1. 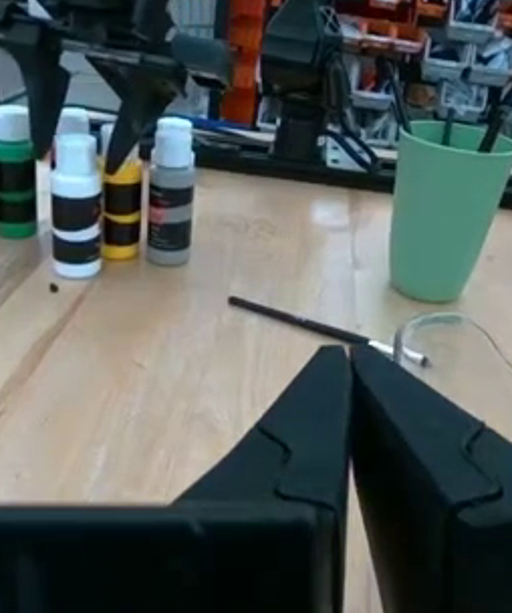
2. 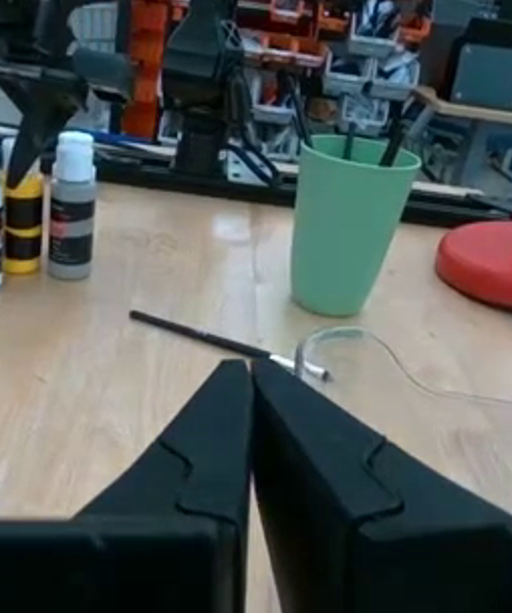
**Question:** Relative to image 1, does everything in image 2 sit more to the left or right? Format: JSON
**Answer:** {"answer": "left"}

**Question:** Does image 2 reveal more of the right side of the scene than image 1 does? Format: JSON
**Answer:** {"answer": "yes"}

